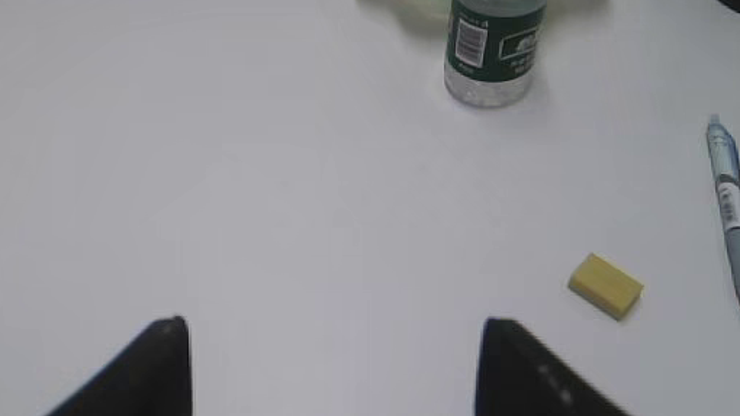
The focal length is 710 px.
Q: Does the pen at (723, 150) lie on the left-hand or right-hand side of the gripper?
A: Right.
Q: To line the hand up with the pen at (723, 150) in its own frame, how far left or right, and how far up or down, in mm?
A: 244 millimeters to the right and 65 millimeters down.
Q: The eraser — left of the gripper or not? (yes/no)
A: No.
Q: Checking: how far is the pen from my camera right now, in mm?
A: 439 millimeters.
